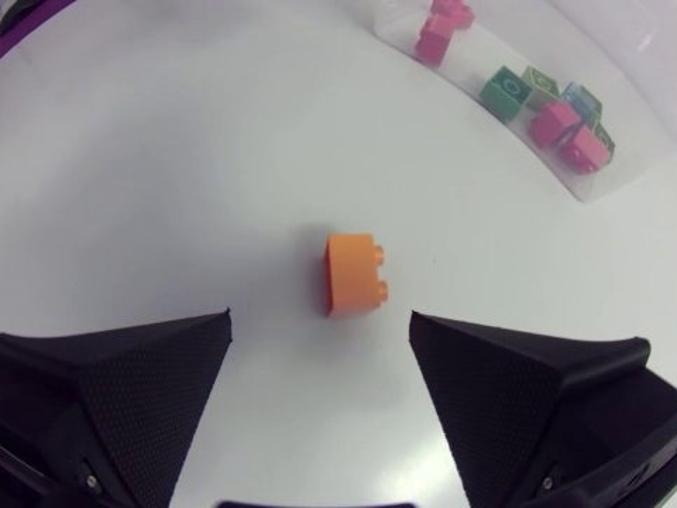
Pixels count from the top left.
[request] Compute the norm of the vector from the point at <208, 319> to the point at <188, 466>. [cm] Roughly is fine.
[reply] 10
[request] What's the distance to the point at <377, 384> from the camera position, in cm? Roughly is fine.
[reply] 15
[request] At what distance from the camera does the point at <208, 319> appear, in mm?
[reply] 93
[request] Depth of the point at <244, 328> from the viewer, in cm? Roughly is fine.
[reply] 15
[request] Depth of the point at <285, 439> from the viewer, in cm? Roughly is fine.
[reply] 13
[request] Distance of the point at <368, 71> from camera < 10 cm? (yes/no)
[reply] No.
